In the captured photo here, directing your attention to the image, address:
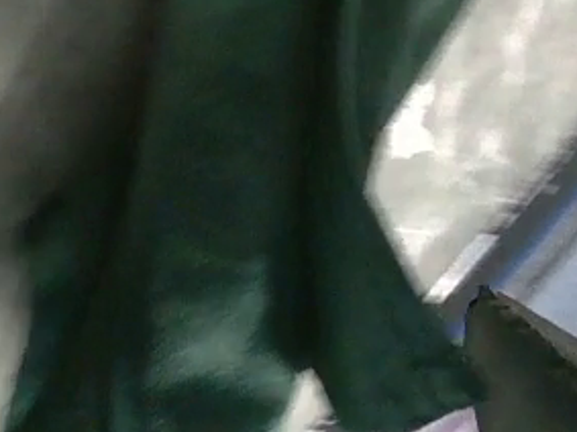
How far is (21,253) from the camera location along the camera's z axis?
0.510 feet

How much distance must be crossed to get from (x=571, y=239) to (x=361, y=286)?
33.0 centimetres

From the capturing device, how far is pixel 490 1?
0.714ft

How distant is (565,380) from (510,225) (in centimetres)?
26.0

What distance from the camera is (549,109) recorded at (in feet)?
0.988

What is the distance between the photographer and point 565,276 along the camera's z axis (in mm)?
492

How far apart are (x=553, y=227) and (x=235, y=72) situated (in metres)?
0.303

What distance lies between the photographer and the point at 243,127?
12.9 cm

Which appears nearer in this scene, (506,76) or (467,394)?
(467,394)

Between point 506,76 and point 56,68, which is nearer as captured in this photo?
point 56,68

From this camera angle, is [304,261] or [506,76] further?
[506,76]

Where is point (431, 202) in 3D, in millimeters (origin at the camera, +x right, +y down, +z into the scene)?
(45, -4, 282)

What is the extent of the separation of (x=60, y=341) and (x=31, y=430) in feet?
0.051

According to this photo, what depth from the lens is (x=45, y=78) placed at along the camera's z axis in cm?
13.2

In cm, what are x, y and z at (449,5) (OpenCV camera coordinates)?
(2.9, -3.9, 16.1)

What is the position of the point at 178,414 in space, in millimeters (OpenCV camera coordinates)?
(-17, 30, 135)

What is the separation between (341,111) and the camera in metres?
0.134

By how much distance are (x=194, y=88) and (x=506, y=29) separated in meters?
0.138

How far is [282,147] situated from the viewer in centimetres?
13.4

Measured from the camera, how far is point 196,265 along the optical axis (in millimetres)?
132

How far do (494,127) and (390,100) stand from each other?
0.127 meters
